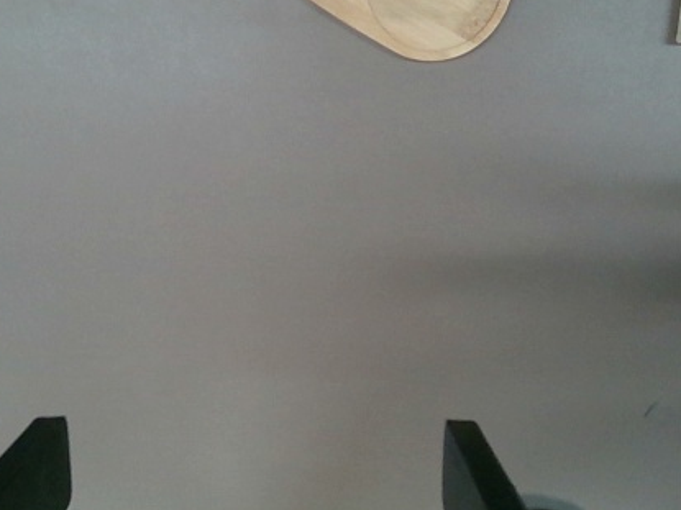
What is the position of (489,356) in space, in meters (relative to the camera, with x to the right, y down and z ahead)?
(0.147, 0.100, 0.650)

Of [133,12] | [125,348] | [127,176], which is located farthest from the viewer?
[125,348]

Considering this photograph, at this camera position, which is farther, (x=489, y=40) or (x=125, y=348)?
(x=125, y=348)

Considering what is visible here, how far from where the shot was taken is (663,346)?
650 millimetres

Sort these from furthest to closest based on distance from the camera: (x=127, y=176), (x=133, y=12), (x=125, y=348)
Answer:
(x=125, y=348), (x=127, y=176), (x=133, y=12)

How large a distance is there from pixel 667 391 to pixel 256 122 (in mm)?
485

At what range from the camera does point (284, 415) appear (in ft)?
2.173

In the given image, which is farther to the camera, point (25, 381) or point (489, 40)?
point (25, 381)

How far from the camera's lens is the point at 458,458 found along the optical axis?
13.9 centimetres

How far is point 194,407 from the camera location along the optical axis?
65.9 centimetres

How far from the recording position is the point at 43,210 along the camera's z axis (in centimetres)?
60.3

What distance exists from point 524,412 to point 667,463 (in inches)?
6.20

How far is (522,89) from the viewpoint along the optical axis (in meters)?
0.586

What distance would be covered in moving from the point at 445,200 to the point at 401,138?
2.88 inches

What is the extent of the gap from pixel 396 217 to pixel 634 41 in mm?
265

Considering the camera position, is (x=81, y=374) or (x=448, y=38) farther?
(x=81, y=374)

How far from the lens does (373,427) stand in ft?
2.189

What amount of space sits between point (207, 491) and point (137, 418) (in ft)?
0.358

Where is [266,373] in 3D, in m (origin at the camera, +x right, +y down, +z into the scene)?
(-0.076, 0.119, 0.650)

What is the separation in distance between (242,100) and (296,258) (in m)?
0.159

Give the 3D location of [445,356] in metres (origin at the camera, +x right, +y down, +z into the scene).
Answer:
(0.103, 0.100, 0.649)

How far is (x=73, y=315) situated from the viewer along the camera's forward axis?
0.631 m

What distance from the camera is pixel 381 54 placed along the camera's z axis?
1.886 ft
